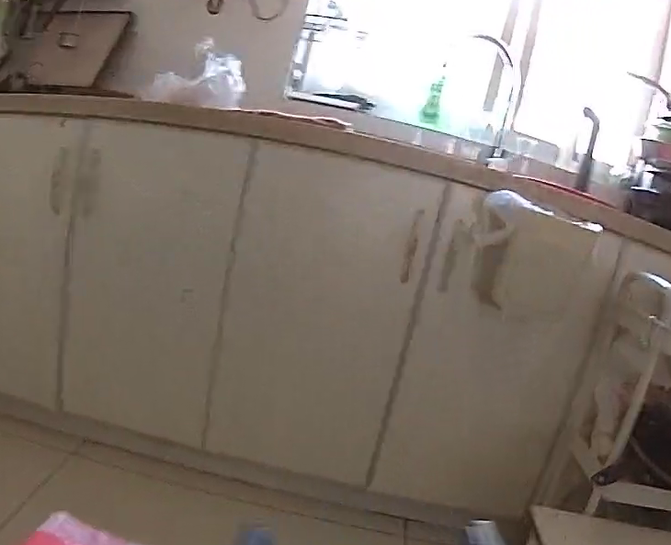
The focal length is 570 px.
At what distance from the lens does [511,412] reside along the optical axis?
1.10 metres

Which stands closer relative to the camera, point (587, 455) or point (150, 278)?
point (587, 455)

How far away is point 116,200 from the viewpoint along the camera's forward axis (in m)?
1.11

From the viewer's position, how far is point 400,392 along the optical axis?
1.12 meters

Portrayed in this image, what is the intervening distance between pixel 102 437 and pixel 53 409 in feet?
0.47

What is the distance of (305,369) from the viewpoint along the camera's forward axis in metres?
1.13

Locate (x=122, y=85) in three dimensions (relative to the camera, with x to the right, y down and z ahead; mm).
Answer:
(-634, -591, 1570)

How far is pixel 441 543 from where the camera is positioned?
1.14 metres

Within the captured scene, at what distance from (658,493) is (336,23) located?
57.42 inches

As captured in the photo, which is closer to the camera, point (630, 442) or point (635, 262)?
point (630, 442)

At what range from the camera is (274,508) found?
3.754 ft

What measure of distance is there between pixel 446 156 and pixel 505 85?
2.187 ft

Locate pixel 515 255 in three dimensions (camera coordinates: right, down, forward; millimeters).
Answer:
(305, -37, 940)

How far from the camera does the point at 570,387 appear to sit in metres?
1.08

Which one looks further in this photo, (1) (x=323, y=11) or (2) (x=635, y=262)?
(1) (x=323, y=11)

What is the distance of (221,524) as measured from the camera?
1.05 m

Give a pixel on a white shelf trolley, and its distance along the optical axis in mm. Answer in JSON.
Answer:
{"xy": [669, 439], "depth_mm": 942}

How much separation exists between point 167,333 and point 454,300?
1.931 ft
